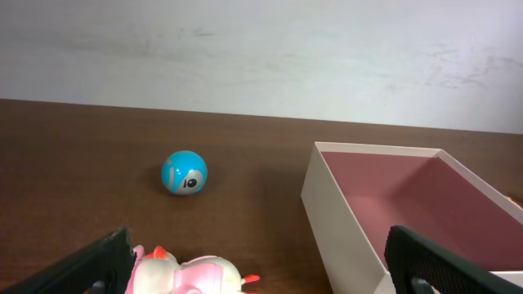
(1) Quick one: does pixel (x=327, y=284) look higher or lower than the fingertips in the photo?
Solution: lower
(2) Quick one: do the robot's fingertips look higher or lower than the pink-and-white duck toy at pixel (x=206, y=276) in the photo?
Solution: higher
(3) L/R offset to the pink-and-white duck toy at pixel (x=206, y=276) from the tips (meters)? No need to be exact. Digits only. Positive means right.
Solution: -0.04
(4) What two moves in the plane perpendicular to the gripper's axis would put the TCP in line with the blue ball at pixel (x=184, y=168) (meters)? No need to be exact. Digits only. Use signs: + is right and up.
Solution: -0.10, -0.10
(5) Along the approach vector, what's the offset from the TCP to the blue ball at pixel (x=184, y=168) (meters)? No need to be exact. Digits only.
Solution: 0.22
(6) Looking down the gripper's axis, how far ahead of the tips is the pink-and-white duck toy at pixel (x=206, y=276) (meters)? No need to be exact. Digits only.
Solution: 0.07
